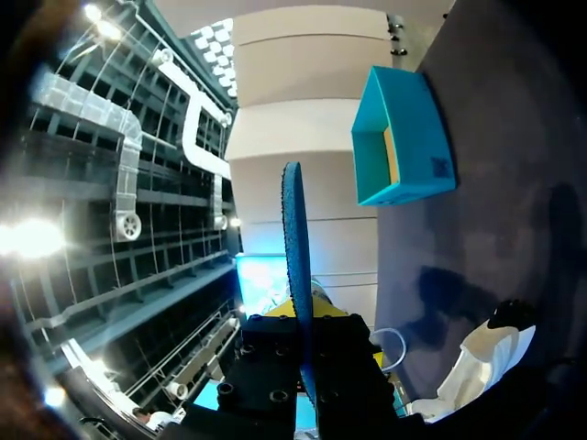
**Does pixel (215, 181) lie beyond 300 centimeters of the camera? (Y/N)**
Y

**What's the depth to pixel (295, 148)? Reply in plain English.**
Seen from the camera, pixel (295, 148) lies at a depth of 157 centimeters.

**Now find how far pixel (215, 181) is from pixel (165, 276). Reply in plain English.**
Measured point to point, pixel (165, 276) and pixel (215, 181) are 339 centimeters apart.

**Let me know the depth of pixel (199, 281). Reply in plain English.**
Looking through the camera, pixel (199, 281) is about 514 centimeters away.

